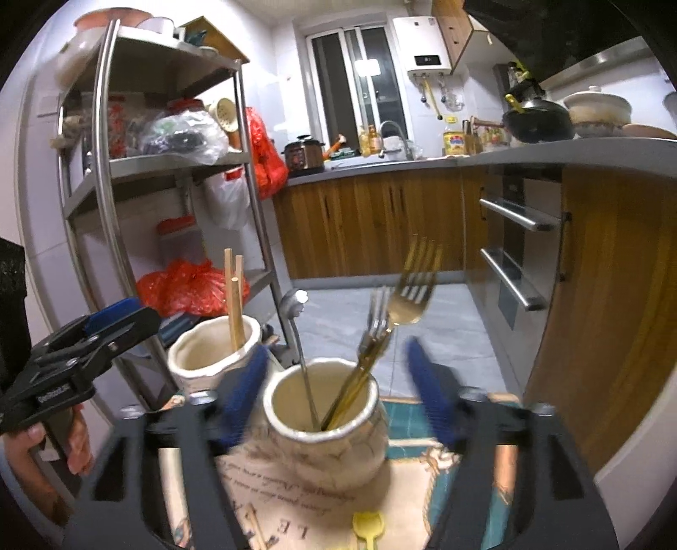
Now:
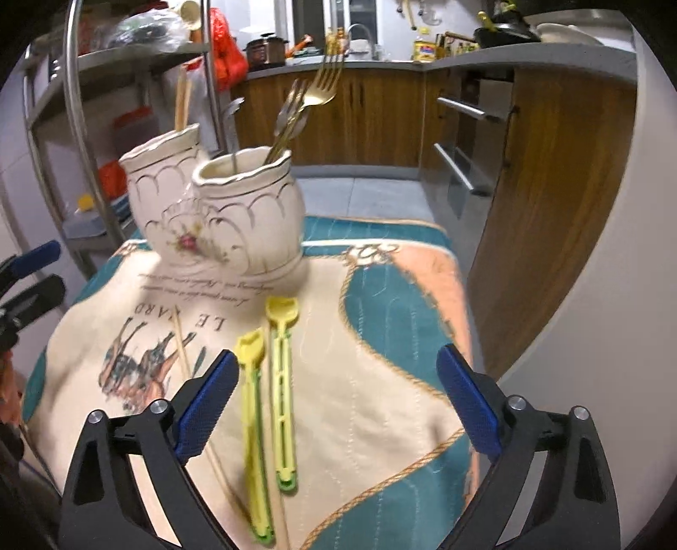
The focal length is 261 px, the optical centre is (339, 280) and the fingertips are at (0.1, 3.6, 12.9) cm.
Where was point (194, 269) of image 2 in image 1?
[265, 464]
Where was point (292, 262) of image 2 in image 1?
[374, 471]
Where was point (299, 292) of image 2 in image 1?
[383, 502]
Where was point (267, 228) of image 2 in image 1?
[356, 468]
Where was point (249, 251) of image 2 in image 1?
[337, 484]
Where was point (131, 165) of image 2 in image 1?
[187, 386]
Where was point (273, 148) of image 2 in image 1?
[359, 380]
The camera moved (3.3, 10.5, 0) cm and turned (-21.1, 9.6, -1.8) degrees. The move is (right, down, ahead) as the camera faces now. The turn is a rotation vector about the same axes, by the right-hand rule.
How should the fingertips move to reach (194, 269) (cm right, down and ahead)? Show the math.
In image 1: (265, 464)
Lens distortion: too large to triangulate
Depth by eye ~ 22.9 cm
Right of the camera ~ -14.3 cm
Down from the camera ~ -1.0 cm
From the fingertips = (right, down, depth) - fingertips = (-14.3, -1.0, 22.9) - (0.1, 3.6, 12.9) = (-14.4, -4.6, 10.0) cm
Would closing now pinch that exact spot? no
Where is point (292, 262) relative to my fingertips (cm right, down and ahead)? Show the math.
In image 1: (374, 471)
Lens distortion: too large to triangulate
Depth by eye ~ 22.4 cm
Right of the camera = (x - centre x) * depth / focal length = (292 - 339) * 22.4 / 261 = -4.0 cm
Down from the camera = (y - centre y) * depth / focal length = (262 - 280) * 22.4 / 261 = -1.5 cm
From the fingertips = (right, down, depth) - fingertips = (-4.0, -1.5, 22.4) - (0.1, 3.6, 12.9) = (-4.1, -5.1, 9.5) cm
Would closing now pinch that exact spot? no
